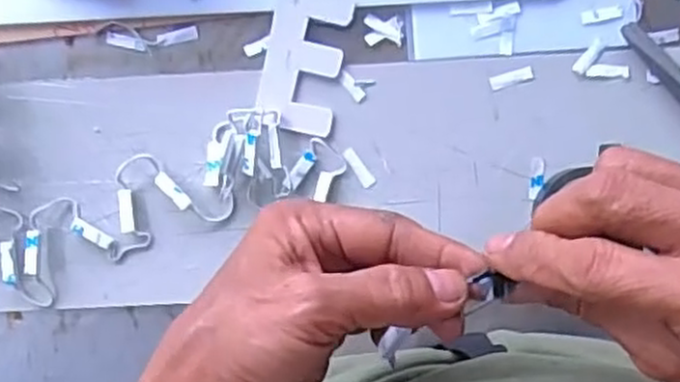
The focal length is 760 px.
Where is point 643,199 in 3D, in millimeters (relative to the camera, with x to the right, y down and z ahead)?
(100, 3, 250)

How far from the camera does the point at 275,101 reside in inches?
17.84

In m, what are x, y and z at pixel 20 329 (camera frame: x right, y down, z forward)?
(-0.197, 0.086, 0.469)

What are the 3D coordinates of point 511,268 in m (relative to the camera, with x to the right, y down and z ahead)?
(0.063, 0.029, 0.281)

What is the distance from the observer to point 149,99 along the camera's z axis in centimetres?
46.3

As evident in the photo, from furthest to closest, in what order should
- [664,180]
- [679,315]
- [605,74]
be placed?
[605,74] → [664,180] → [679,315]

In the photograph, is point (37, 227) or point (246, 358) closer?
point (246, 358)

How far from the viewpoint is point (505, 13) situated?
456mm

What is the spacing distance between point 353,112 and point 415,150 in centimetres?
4.4

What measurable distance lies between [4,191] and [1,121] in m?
0.043

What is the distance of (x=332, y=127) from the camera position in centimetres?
45.6

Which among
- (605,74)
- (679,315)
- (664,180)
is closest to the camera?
(679,315)

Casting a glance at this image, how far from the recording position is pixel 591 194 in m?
0.256

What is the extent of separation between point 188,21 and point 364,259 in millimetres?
227

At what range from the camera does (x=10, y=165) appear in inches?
18.32

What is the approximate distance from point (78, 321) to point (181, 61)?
0.173 m

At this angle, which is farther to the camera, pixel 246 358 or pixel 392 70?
pixel 392 70

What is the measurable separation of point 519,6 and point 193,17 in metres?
0.194

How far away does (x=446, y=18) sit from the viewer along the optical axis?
18.08 inches

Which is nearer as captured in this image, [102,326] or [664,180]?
[664,180]

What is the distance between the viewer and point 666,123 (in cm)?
44.9

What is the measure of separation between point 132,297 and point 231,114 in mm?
128

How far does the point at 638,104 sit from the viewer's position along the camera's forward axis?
1.482 feet
